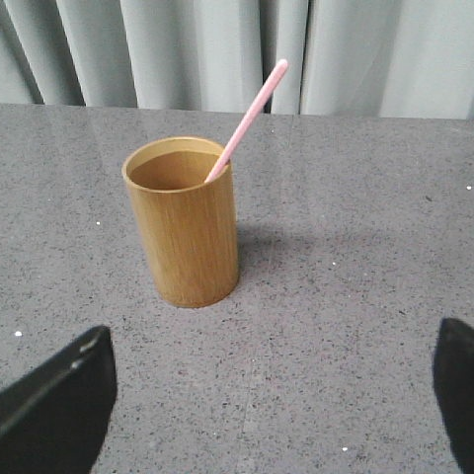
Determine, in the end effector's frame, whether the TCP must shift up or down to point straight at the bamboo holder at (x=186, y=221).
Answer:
It's down in the gripper's frame.
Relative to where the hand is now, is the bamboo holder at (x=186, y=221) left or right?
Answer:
Left, judging by the image.
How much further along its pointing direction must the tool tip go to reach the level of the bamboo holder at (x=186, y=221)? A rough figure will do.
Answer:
24 cm or so.
